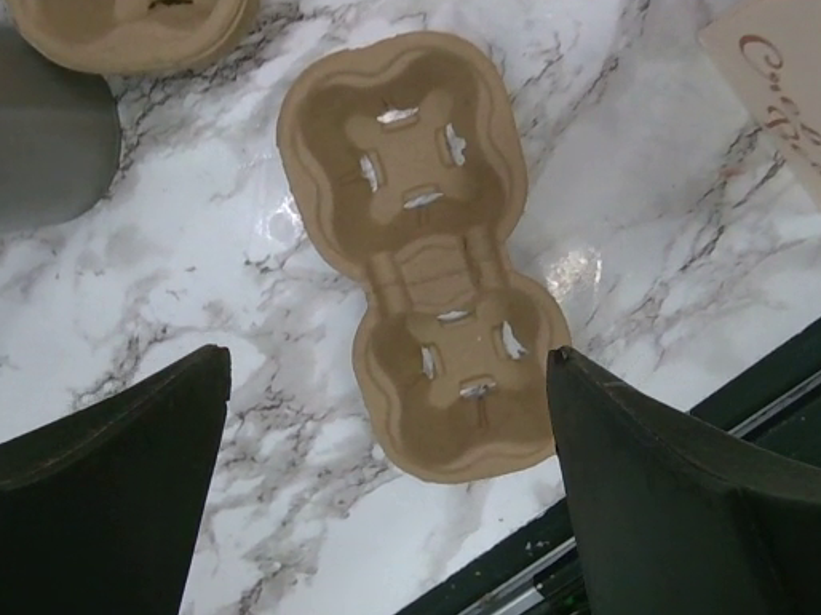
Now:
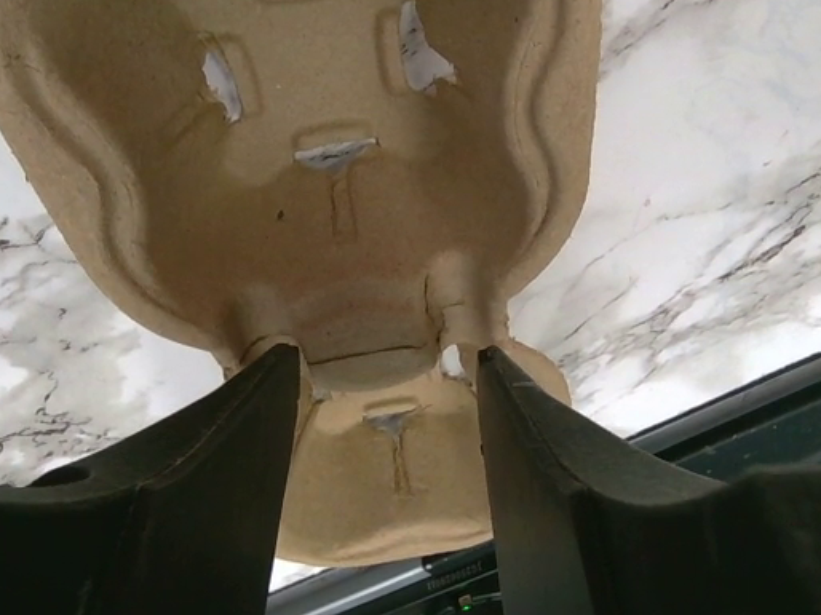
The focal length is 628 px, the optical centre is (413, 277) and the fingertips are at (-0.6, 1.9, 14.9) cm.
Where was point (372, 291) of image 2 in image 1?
[436, 241]
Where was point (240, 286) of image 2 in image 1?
[374, 254]
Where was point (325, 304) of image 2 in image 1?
[413, 250]
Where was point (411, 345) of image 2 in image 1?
[458, 271]
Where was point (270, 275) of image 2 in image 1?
[388, 242]
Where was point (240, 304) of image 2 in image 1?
[373, 262]
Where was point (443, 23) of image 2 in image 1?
[458, 124]
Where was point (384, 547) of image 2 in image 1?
[472, 462]
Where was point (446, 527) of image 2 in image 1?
[513, 447]
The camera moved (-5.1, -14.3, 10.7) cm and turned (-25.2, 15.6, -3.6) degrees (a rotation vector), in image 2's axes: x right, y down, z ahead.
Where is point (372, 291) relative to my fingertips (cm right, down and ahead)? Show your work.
In image 1: (436, 241)
Lens distortion: small
Without the rotation = (436, 241) rotated by (25.2, -15.6, 3.6) degrees = (263, -76)
Shift in y = -76 - 291 = -367 px
Pixels from centre = -76 - 277 = -353 px
Depth = (focal length × move down - pixels from centre × move ahead) / shift = (628 × (-14.3) - (-353) × 10.7) / (-367) = (-8980.4 - (-3777.1)) / (-367) = -5203.3 / (-367) = 14.2 cm
Right of the camera = (x - centre x) × depth / focal length = (372 - 413) × 14.2 / 628 = -0.9 cm
Down from the camera = (y - centre y) × depth / focal length = (291 - 277) × 14.2 / 628 = 0.3 cm
From the fingertips = (right, down, depth) - fingertips = (-0.9, 0.3, 14.2) - (-0.6, 1.9, 14.9) = (-0.3, -1.6, -0.7) cm
Would closing now pinch that exact spot? maybe
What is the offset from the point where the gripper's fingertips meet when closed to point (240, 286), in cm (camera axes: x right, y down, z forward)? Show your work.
In image 1: (374, 254)
Lens distortion: small
Without the rotation = (374, 254) rotated by (25.2, -15.6, 3.6) degrees = (186, -69)
Shift in y = -69 - 286 = -355 px
Pixels from centre = -69 - 277 = -346 px
Depth = (focal length × move down - pixels from centre × move ahead) / shift = (628 × (-14.3) - (-346) × 10.7) / (-355) = (-8980.4 - (-3702.2)) / (-355) = -5278.2 / (-355) = 14.9 cm
Right of the camera = (x - centre x) × depth / focal length = (240 - 413) × 14.9 / 628 = -4.1 cm
Down from the camera = (y - centre y) × depth / focal length = (286 - 277) × 14.9 / 628 = 0.2 cm
From the fingertips = (right, down, depth) - fingertips = (-4.1, 0.2, 14.9) - (-0.6, 1.9, 14.9) = (-3.5, -1.7, 0.0) cm
Would closing now pinch that exact spot? maybe
